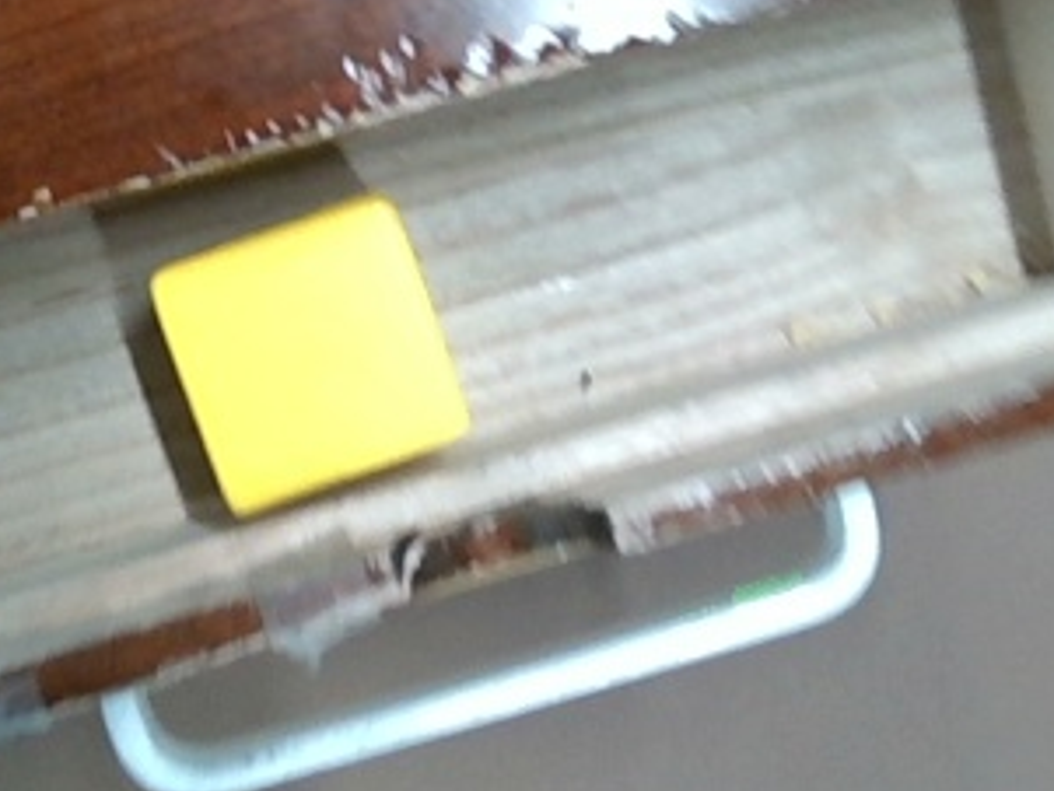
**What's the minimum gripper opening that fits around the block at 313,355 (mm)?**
50 millimeters

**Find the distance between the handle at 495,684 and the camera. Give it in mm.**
283 millimeters

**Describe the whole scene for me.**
Looking down into an open wooden drawer with a yellow block inside. The reddish-brown wood edges are chipped and worn, and a pale handle is on the drawer front. The floor or surface below is a plain greyish brown.

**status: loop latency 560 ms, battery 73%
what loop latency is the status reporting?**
560 ms

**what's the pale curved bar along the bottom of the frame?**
a drawer handle

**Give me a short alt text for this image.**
A yellow block sitting in an open, worn wooden drawer with a pale handle.

